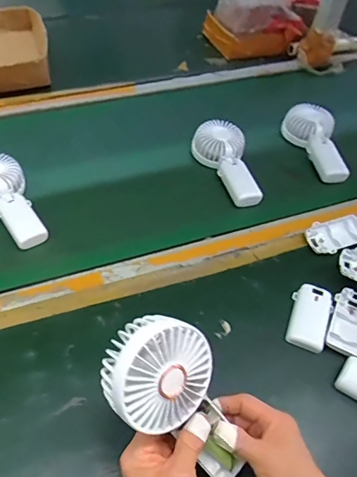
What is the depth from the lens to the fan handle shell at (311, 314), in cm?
53.9
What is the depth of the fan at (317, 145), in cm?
75.1
